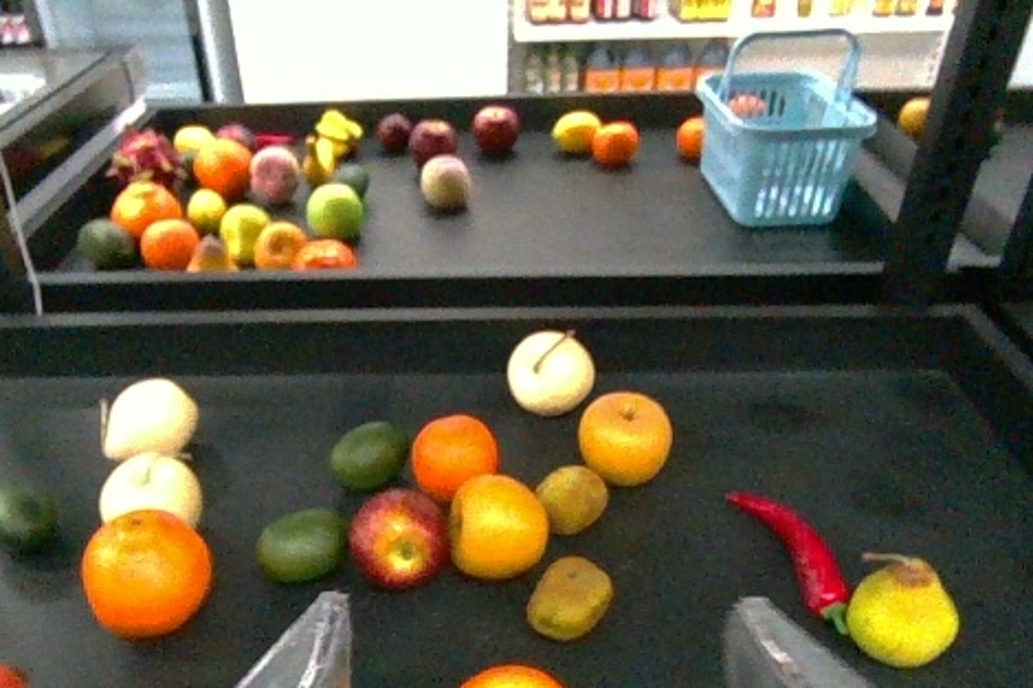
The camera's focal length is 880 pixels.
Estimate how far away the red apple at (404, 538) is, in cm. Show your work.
Physical size ≈ 7.9 cm
Endpoints: (348, 538), (447, 538)
Size in the image = 447 - 348 = 99 px
Distance = focal length * physical size / size in the image = 880 * 7.9 / 99 = 70.2 cm
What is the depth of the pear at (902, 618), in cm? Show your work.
Physical size ≈ 7.7 cm
Endpoints: (888, 662), (922, 560)
Size in the image = sqrt((922 - 888)^2 + (662 - 560)^2) = 108 px
Distance = focal length * physical size / size in the image = 880 * 7.7 / 108 = 62.7 cm
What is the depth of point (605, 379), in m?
0.974
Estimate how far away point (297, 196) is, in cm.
149.1
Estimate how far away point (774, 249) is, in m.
1.247
